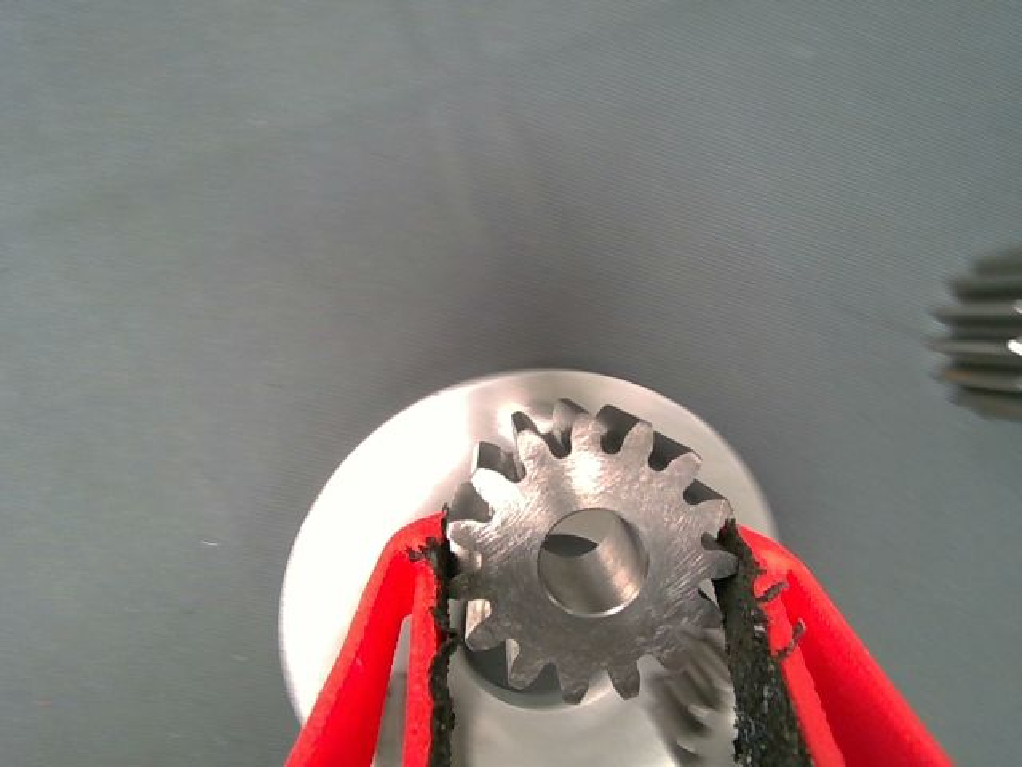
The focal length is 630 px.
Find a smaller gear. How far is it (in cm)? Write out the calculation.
Position in the image: (591, 556)
Opposite edges: (578, 406), (602, 669)
Size in the image = sqrt((602 - 578)^2 + (669 - 406)^2) = 264 px
Actual size ≈ 3.8 cm
Distance = focal length * actual size / size in the image = 630 * 3.8 / 264 = 9.1 cm
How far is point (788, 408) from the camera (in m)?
0.185
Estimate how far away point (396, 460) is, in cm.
16.2
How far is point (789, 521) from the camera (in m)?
0.190
